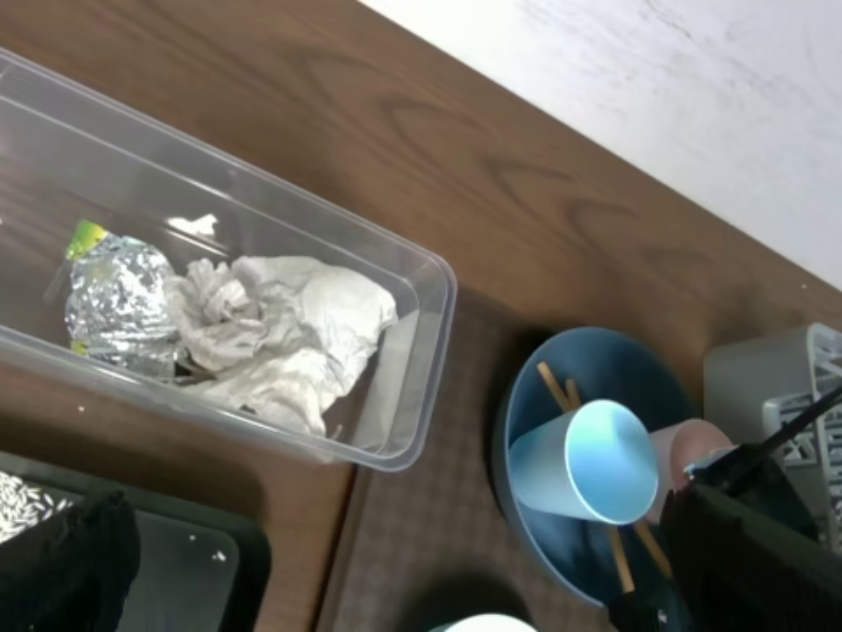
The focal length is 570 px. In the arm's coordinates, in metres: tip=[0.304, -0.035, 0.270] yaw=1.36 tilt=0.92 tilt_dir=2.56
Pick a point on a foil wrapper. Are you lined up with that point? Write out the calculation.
Foil wrapper: at (118, 322)
Going straight down, the gripper lands at: (185, 533)
Offset right in the image ≈ -0.055 m
Offset up in the image ≈ 0.112 m
Image right, in the arm's axes = (cos(yaw), sin(yaw)) = (cos(1.36), sin(1.36)) = (0.209, 0.978)
Image up, in the arm's axes = (-sin(yaw), cos(yaw)) = (-0.978, 0.209)
Move = offset right × image right + offset up × image up = -0.055 × (0.209, 0.978) + 0.112 × (-0.978, 0.209) = (-0.121, -0.030) m
New position = tip + move = (0.304, -0.035) + (-0.121, -0.030) = (0.183, -0.065) m
Length of the move = √((-0.121)² + (-0.030)²) = 0.125 m
Lined up (within 0.02 m)? 0.125 ≥ 0.02, so no
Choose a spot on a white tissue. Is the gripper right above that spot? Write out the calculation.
White tissue: at (281, 318)
Going straight down, the gripper lands at: (185, 533)
Offset right in the image ≈ 0.036 m
Offset up in the image ≈ 0.126 m
Image right, in the arm's axes = (cos(yaw), sin(yaw)) = (cos(1.36), sin(1.36)) = (0.209, 0.978)
Image up, in the arm's axes = (-sin(yaw), cos(yaw)) = (-0.978, 0.209)
Move = offset right × image right + offset up × image up = 0.036 × (0.209, 0.978) + 0.126 × (-0.978, 0.209) = (-0.116, 0.062) m
New position = tip + move = (0.304, -0.035) + (-0.116, 0.062) = (0.188, 0.027) m
Length of the move = √((-0.116)² + 0.062²) = 0.132 m
Lined up (within 0.02 m)? 0.132 ≥ 0.02, so no
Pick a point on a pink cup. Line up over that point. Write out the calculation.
Pink cup: at (692, 439)
Going straight down, the gripper lands at: (185, 533)
Offset right in the image ≈ 0.315 m
Offset up in the image ≈ 0.064 m
Image right, in the arm's axes = (cos(yaw), sin(yaw)) = (cos(1.36), sin(1.36)) = (0.209, 0.978)
Image up, in the arm's axes = (-sin(yaw), cos(yaw)) = (-0.978, 0.209)
Move = offset right × image right + offset up × image up = 0.315 × (0.209, 0.978) + 0.064 × (-0.978, 0.209) = (0.003, 0.321) m
New position = tip + move = (0.304, -0.035) + (0.003, 0.321) = (0.307, 0.286) m
Length of the move = √(0.003² + 0.321²) = 0.321 m
Lined up to begin with (within 0.02 m)? 0.321 ≥ 0.02, so no
